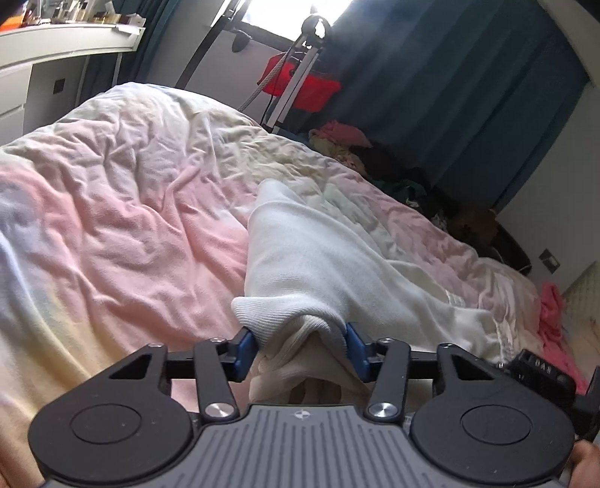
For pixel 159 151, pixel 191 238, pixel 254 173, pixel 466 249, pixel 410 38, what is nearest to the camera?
pixel 191 238

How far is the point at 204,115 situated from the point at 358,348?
0.51 metres

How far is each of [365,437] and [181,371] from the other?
6.8cm

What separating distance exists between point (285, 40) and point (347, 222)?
1449 millimetres

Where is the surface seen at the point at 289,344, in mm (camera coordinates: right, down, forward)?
(-6, 41, 132)

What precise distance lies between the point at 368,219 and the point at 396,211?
14.1cm

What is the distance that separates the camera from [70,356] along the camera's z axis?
12.7cm

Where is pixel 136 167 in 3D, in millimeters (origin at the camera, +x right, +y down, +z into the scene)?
(-213, -119, 301)

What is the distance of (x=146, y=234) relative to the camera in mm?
243

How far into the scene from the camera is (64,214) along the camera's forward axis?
7.77 inches

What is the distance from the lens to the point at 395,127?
1.47 meters

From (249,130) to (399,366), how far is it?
23.00 inches

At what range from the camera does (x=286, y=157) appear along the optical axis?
557 millimetres

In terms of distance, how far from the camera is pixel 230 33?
119.7 centimetres

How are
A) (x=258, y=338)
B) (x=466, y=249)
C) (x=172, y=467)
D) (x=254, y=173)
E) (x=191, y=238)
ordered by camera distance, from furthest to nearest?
(x=466, y=249) > (x=254, y=173) > (x=191, y=238) > (x=258, y=338) > (x=172, y=467)

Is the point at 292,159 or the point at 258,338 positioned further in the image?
the point at 292,159

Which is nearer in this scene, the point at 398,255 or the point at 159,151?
the point at 159,151

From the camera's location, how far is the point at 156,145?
33.8 cm

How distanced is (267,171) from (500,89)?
1.80 m

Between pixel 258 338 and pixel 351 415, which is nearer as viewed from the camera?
pixel 351 415

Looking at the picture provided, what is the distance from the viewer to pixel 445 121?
1.40 metres

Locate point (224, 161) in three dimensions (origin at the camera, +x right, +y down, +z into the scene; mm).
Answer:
(-129, -164, 431)

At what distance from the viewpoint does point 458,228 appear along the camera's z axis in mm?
1536
